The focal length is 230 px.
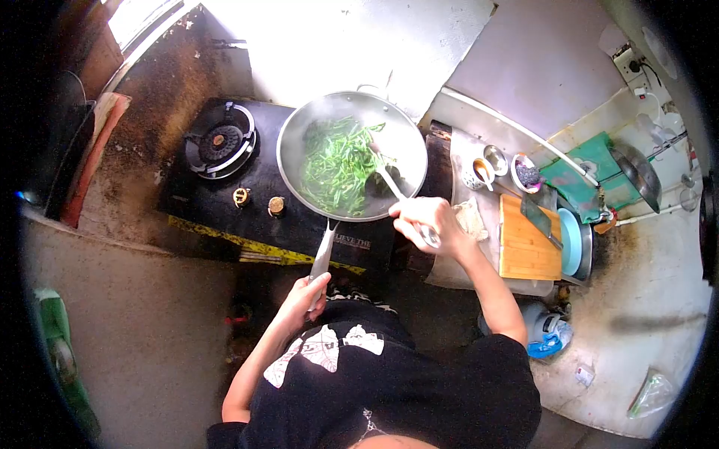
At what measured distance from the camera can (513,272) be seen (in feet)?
1.987

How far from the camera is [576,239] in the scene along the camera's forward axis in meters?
0.855

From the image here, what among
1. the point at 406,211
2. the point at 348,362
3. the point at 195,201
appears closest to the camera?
the point at 348,362

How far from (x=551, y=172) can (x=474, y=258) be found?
747mm

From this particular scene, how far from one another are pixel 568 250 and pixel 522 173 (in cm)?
66.4

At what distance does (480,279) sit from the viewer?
0.338 meters

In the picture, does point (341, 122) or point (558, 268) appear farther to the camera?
point (558, 268)

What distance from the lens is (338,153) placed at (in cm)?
55.9

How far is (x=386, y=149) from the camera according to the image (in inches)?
23.52

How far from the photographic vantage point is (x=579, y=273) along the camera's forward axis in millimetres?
799

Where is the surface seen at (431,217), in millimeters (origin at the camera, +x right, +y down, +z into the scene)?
(91, -16, 326)

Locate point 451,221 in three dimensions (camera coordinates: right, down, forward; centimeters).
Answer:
(12.5, -1.0, 33.3)

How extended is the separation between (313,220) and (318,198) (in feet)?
0.302

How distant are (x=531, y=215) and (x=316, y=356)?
32.61 inches

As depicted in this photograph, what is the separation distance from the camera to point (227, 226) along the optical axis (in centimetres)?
58.9

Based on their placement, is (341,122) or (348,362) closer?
(348,362)

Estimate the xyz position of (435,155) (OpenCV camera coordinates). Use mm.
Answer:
(207, -227, 668)

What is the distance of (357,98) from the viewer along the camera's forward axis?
54.2 centimetres

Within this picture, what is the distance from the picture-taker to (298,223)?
592mm

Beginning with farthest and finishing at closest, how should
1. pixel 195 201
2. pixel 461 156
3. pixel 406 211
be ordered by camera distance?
pixel 461 156 > pixel 195 201 > pixel 406 211

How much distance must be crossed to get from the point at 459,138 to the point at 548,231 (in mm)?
502

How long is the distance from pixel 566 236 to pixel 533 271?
0.586 m
